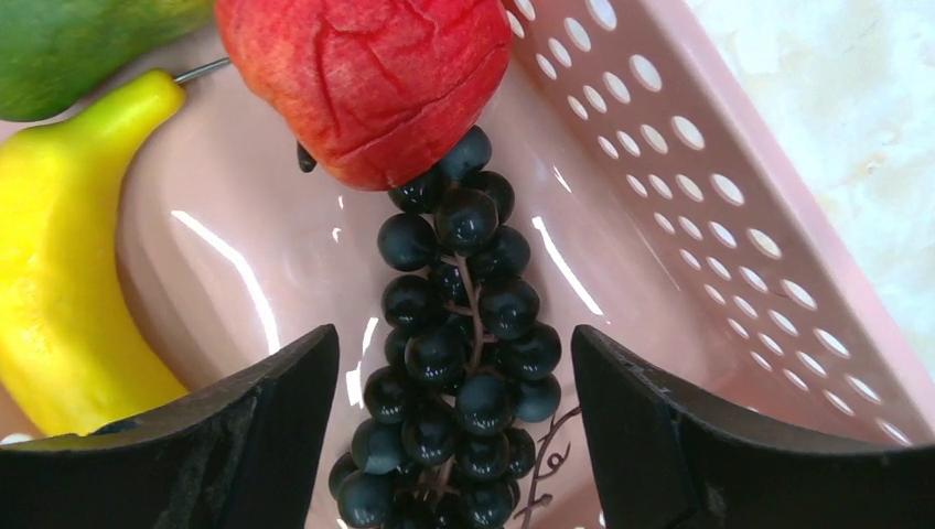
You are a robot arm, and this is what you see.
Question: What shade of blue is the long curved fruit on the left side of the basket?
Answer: The long curved fruit on the left is yellow, not blue.

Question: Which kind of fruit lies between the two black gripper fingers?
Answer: Grapes

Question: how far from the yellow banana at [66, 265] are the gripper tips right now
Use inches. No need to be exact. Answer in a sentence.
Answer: That's about 5in.

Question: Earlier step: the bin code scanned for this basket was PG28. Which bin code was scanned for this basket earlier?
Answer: Bin code PG28

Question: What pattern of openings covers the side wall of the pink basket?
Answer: Holes

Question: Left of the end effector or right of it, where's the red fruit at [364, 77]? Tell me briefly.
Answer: Should be left.

